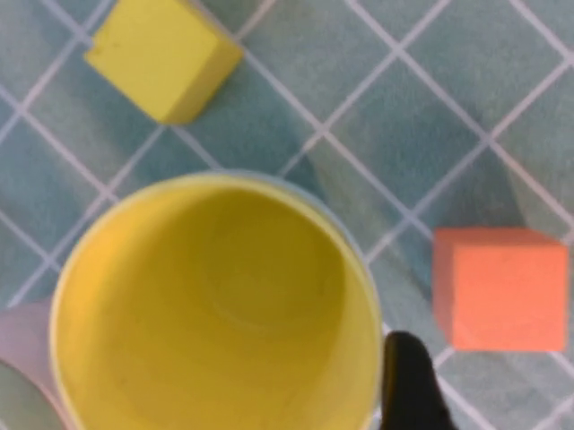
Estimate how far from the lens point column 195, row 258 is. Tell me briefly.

The depth of point column 195, row 258 is 8.0 inches.

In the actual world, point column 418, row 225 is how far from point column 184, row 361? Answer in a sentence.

The distance separating point column 418, row 225 and point column 184, row 361 is roughly 4.0 inches.

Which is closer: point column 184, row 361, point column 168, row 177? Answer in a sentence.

Measured from the camera, the closer of point column 184, row 361 and point column 168, row 177 is point column 184, row 361.

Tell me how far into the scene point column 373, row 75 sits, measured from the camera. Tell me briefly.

The depth at point column 373, row 75 is 8.0 inches.

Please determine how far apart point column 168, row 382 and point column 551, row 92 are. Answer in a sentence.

The real-world distance between point column 168, row 382 and point column 551, row 92 is approximately 6.5 inches.

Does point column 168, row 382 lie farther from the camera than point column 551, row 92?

No.

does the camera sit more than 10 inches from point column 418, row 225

No.

